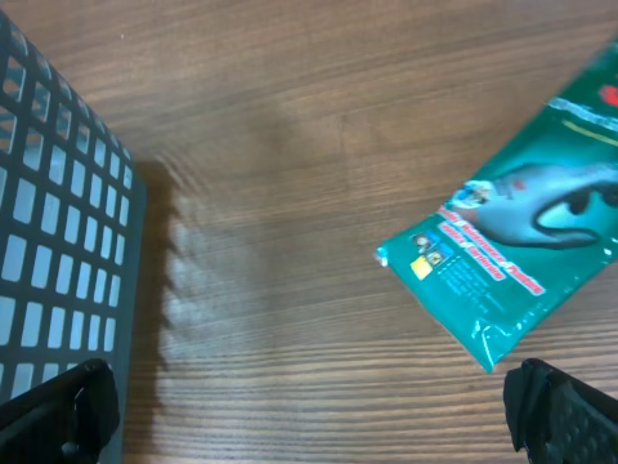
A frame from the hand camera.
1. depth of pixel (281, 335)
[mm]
367 millimeters
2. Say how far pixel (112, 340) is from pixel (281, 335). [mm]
141 millimeters
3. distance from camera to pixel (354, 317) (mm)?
359 millimeters
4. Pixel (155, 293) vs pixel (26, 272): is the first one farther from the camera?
yes
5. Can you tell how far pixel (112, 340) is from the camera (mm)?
351 millimeters
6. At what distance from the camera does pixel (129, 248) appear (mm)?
386 millimeters
